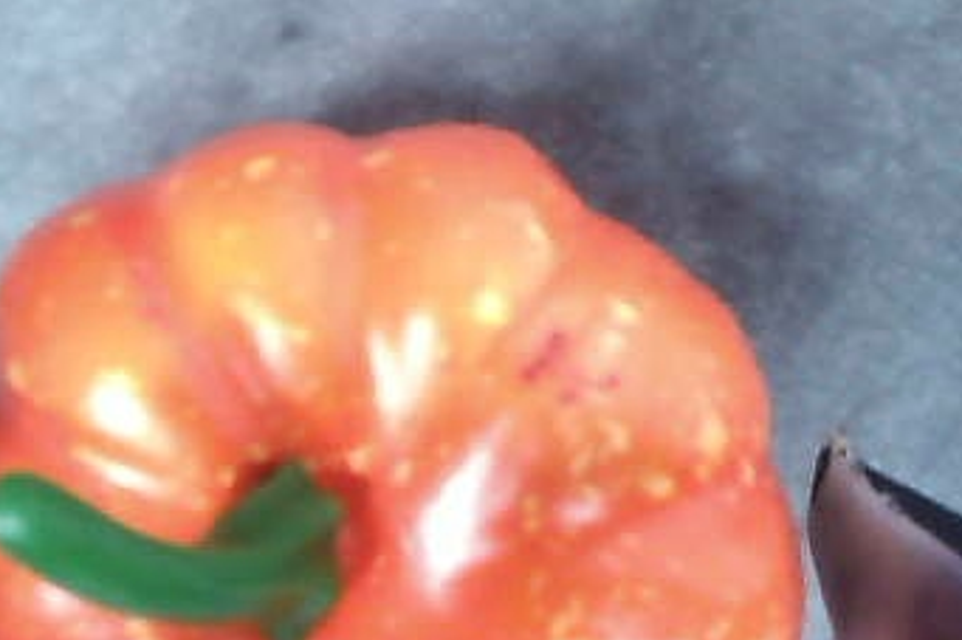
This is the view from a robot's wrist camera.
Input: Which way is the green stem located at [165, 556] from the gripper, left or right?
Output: It's left for the green stem located at [165, 556].
